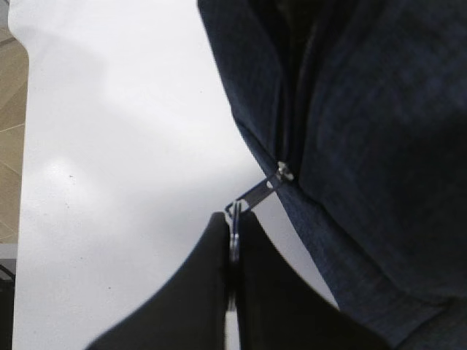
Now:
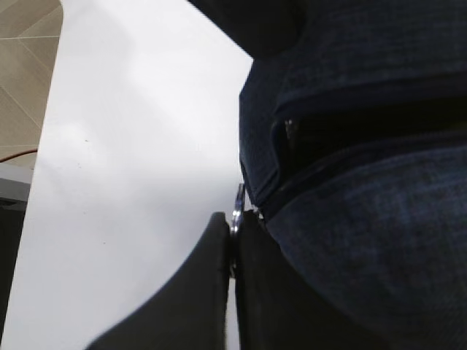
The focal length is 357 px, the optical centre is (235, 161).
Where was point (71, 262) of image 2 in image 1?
[74, 321]
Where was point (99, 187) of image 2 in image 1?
[93, 224]
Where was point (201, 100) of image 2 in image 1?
[189, 100]
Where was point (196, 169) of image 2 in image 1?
[199, 175]
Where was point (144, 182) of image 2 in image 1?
[143, 205]
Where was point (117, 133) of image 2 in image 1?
[103, 159]
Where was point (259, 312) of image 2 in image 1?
on the gripper
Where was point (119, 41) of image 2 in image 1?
[90, 65]
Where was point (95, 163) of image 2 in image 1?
[85, 198]
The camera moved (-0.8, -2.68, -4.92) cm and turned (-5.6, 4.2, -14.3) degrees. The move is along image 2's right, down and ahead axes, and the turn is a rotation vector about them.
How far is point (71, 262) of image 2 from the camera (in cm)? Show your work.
Same point in image 1: (74, 321)
Lens distortion: small
Without the rotation = (74, 321) rotated by (5.6, -4.2, 14.3) degrees = (17, 239)
Disparity in x = 17 - 71 = -54 px
Pixels from centre = 17 - 235 = -218 px
Depth = (focal length · move right - pixels from centre · move ahead) / disparity = (357 · (-0.8) - (-218) · (-4.92)) / (-54) = (-285.6 - 1072.56) / (-54) = -1358.16 / (-54) = 25.2 cm
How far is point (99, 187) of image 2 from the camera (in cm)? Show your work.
Same point in image 1: (93, 224)
Lens distortion: small
Without the rotation = (93, 224) rotated by (5.6, -4.2, 14.3) degrees = (56, 149)
Disparity in x = 56 - 99 = -43 px
Pixels from centre = 56 - 235 = -179 px
Depth = (focal length · move right - pixels from centre · move ahead) / disparity = (357 · (-0.8) - (-179) · (-4.92)) / (-43) = (-285.6 - 880.68) / (-43) = -1166.28 / (-43) = 27.1 cm
